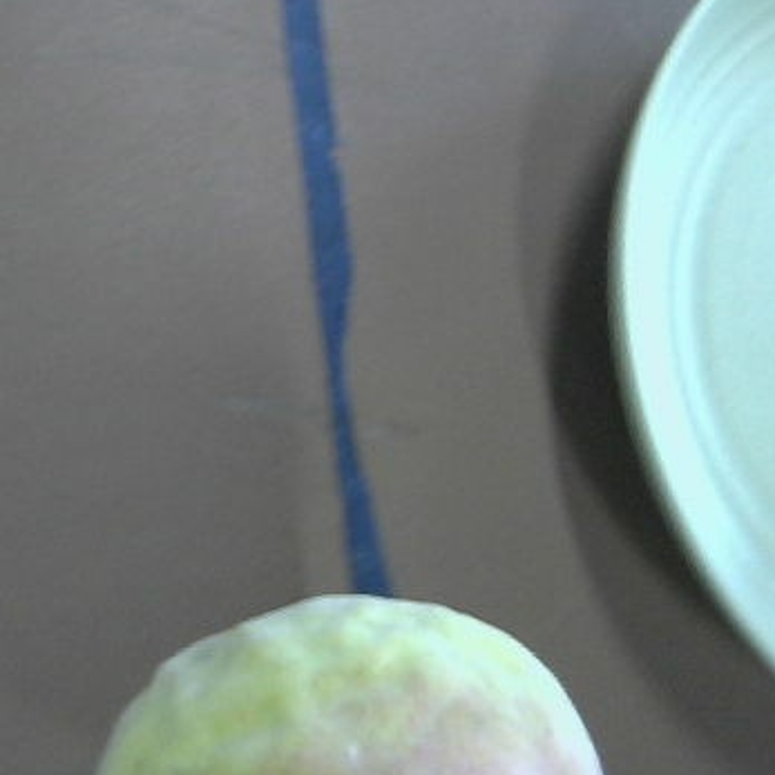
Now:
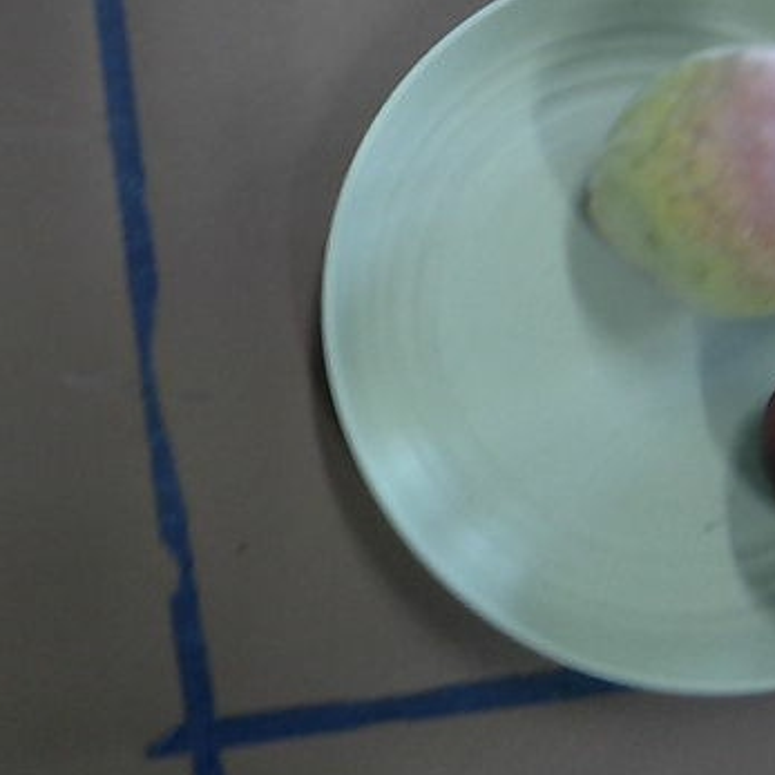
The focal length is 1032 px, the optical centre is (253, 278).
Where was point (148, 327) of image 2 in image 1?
[339, 329]
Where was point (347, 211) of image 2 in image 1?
[638, 172]
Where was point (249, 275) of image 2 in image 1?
[468, 264]
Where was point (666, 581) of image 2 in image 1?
out of view
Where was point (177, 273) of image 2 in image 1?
[376, 257]
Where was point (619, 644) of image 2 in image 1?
out of view
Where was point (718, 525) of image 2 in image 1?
out of view
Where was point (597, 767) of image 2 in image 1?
out of view
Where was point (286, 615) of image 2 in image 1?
hidden
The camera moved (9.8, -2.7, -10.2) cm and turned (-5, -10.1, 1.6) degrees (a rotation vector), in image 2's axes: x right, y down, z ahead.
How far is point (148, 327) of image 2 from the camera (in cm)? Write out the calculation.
Match in image 1: (339, 329)
Lens distortion: small
Without the rotation = (339, 329) rotated by (5, 10.1, -1.6) degrees = (527, 234)
Shift in x = 527 - 148 = 379 px
Pixels from centre = 527 - 253 = 274 px
Depth = (focal length · move right - pixels from centre · move ahead) / shift = (1032 · 9.8 - 274 · (-10.2)) / 379 = (10113.6 - (-2794.8)) / 379 = 12908.4 / 379 = 34.1 cm
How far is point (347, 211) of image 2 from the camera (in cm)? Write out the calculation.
Match in image 1: (638, 172)
Lens distortion: small
Without the rotation = (638, 172) rotated by (5, 10.1, -1.6) degrees = (865, 51)
Shift in x = 865 - 347 = 518 px
Pixels from centre = 865 - 253 = 612 px
Depth = (focal length · move right - pixels from centre · move ahead) / shift = (1032 · 9.8 - 612 · (-10.2)) / 518 = (10113.6 - (-6242.4)) / 518 = 16356 / 518 = 31.6 cm
